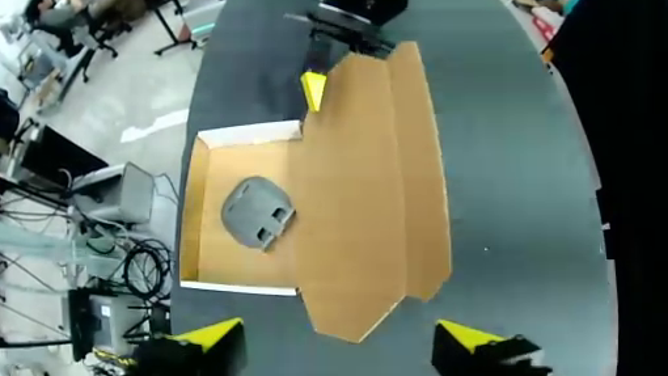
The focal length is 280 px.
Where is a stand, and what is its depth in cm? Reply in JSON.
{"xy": [259, 208], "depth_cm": 31.7}
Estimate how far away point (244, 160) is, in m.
0.353
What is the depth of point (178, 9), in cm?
112.2
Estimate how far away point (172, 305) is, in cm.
31.3
